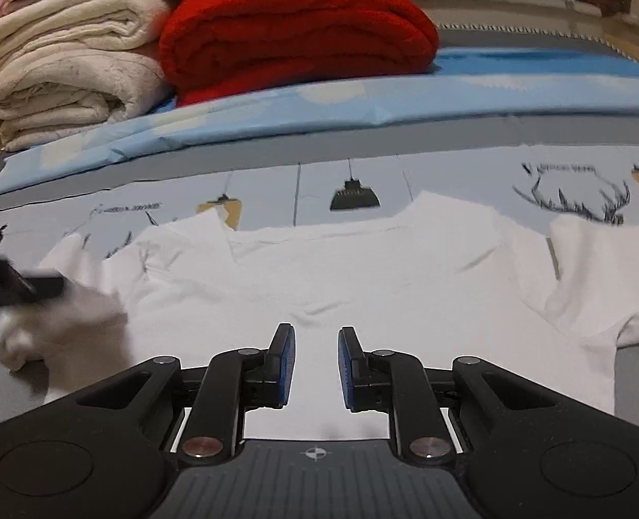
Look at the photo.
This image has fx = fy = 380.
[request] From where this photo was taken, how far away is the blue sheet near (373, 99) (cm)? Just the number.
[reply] 62.6
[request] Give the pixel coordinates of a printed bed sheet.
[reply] (424, 177)
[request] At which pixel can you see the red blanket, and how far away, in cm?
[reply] (295, 27), 63.6 cm
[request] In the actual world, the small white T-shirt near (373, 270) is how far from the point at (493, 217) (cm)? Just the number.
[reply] 15.5
